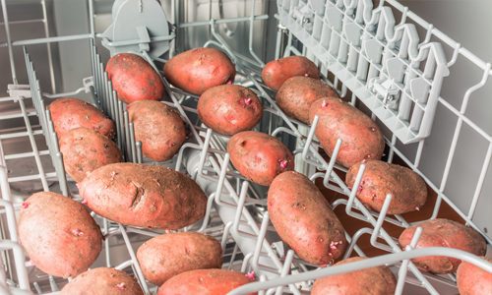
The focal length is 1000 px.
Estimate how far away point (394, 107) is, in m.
1.002
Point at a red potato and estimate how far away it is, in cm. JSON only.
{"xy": [144, 196], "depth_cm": 91.1}
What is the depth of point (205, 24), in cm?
120.5
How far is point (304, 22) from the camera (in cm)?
117.3
